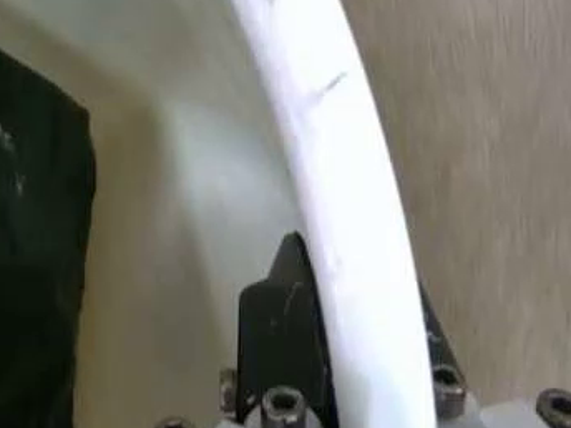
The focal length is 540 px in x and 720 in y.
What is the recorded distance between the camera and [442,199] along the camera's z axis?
417 millimetres

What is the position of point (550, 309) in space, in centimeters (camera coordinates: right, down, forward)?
(19.3, 5.3, 40.5)

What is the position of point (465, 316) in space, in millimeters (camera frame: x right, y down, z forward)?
(134, 57, 410)

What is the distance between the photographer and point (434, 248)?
415 millimetres

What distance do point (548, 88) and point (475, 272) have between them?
0.115 meters

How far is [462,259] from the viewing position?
41.3cm

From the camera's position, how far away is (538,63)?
1.363 feet

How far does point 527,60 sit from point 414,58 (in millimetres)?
82

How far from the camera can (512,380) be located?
403mm

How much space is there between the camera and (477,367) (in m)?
0.406

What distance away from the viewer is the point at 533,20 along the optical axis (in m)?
0.417

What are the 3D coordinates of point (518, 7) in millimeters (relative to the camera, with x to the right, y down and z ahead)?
(172, -115, 419)

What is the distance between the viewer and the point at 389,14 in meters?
0.429

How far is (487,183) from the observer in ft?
1.361
